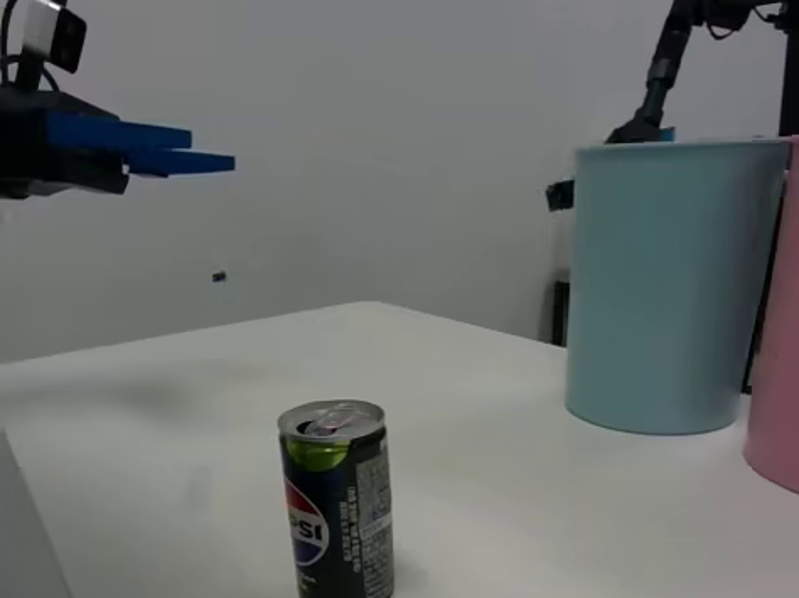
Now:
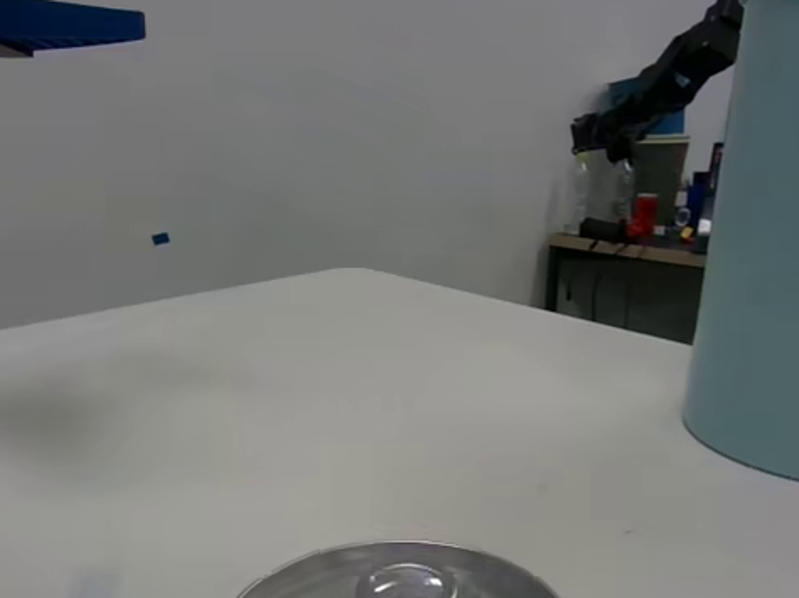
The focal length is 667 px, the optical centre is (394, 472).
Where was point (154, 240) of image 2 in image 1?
[214, 277]
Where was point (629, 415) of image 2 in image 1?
[535, 398]
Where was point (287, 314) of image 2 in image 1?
[318, 335]
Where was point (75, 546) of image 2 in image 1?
[190, 457]
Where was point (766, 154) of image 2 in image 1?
[587, 240]
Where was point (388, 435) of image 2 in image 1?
hidden
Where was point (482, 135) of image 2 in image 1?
[494, 188]
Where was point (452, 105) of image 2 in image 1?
[467, 164]
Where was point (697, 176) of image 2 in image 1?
hidden
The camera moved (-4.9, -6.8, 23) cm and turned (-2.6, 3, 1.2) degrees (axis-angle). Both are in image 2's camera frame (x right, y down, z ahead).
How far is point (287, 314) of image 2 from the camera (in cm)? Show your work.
Match in image 1: (318, 335)
Lens distortion: small
Without the rotation = (318, 335) rotated by (2.6, -3, -1.2) degrees = (278, 304)
Disparity in y = 304 - 314 = -10 px
Pixels from centre = 304 - 472 = -168 px
Depth = (focal length * move down - pixels from centre * move ahead) / disparity = (667 * (-6.8) - (-168) * 23) / (-10) = (-4535.6 - (-3864)) / (-10) = -671.6 / (-10) = 67.2 cm
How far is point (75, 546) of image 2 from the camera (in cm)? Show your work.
Match in image 1: (190, 457)
Lens distortion: small
Without the rotation = (190, 457) rotated by (2.6, -3, -1.2) degrees = (150, 431)
Disparity in y = 431 - 546 = -115 px
Pixels from centre = 431 - 472 = -41 px
Depth = (focal length * move down - pixels from centre * move ahead) / disparity = (667 * (-6.8) - (-41) * 23) / (-115) = (-4535.6 - (-943)) / (-115) = -3592.6 / (-115) = 31.2 cm
